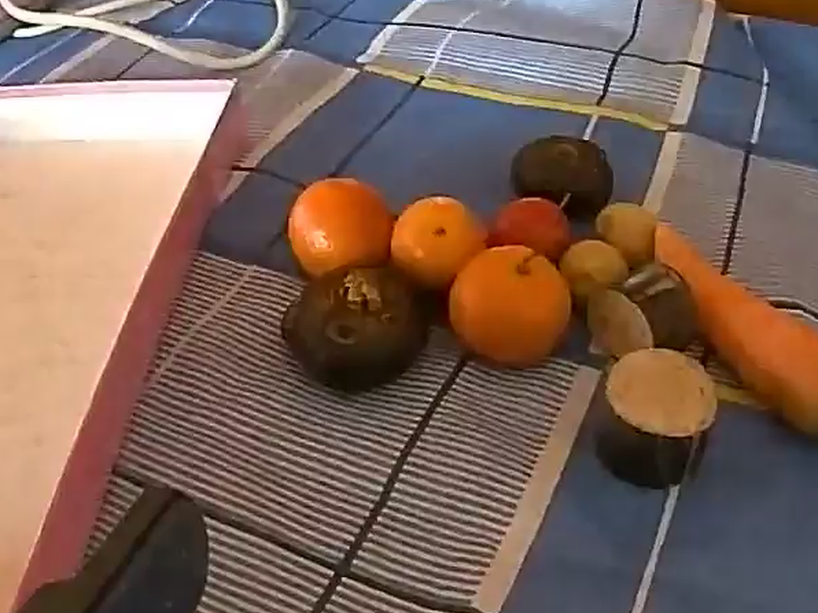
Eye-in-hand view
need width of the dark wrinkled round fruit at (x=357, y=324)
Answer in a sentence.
It's about 4.5cm across.
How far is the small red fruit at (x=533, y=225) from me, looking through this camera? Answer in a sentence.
That's 30.0cm.
